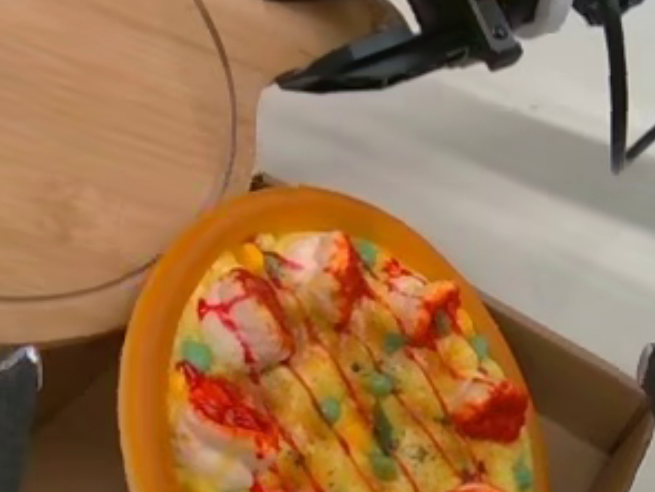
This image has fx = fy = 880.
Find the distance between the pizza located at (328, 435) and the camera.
26.3 cm

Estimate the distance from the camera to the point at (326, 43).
35.4 cm

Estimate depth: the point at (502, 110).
51.5 cm

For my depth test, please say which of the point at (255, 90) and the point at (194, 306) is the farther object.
the point at (255, 90)

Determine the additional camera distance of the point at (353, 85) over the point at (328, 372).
8.0 cm

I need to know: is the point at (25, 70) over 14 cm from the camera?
yes

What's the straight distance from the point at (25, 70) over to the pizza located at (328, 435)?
14.8 cm

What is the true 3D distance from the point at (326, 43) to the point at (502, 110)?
19.0 cm

